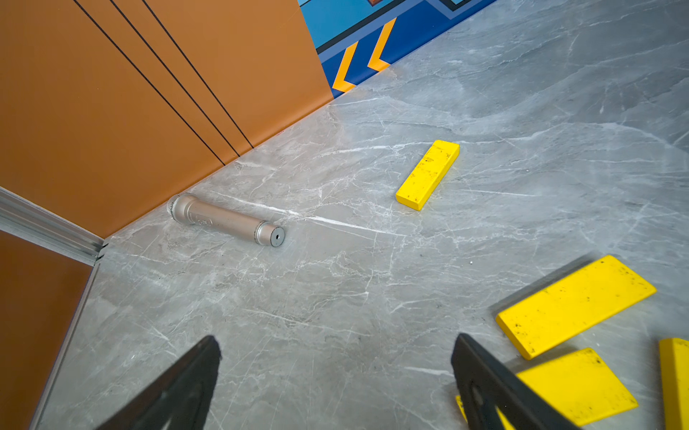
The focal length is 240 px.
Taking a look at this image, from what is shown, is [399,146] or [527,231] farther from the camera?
[399,146]

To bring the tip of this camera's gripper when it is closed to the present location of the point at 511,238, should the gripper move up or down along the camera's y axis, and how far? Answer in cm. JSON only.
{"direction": "up", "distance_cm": 2.6}

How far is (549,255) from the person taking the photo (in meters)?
0.201

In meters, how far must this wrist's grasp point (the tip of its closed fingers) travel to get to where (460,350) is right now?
0.046

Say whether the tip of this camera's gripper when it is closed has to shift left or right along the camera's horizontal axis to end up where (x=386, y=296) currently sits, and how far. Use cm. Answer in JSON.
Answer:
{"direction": "right", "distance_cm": 4.7}

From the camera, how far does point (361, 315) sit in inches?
9.02

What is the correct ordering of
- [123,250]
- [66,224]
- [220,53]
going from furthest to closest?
[66,224] > [123,250] > [220,53]

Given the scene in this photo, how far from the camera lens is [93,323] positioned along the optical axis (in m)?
0.365

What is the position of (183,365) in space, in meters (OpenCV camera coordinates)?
(-0.049, 0.046, 0.076)

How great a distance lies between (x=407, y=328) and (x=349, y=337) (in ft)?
0.174

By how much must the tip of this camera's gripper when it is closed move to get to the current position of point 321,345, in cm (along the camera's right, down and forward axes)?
(-1.5, 6.9, 13.2)

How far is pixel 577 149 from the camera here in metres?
0.242

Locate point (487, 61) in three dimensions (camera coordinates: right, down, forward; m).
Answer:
(0.232, -0.214, 0.371)

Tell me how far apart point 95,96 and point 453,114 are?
1.816 feet

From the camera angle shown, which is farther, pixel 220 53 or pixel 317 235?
pixel 220 53

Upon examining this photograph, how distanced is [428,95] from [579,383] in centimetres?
35.5

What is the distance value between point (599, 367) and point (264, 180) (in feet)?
1.345

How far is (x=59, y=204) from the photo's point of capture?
1.543 ft

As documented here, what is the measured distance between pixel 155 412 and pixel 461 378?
9.9 cm

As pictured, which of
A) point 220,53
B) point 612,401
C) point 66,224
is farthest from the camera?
point 66,224

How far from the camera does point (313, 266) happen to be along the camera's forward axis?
0.915ft

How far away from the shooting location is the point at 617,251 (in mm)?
188

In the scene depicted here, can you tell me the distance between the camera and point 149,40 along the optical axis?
36.7 centimetres

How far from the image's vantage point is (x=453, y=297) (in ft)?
0.687

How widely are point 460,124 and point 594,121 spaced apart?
0.417 feet

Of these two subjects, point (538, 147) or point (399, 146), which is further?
point (399, 146)

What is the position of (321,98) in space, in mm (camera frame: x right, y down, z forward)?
(-34, -221, 509)
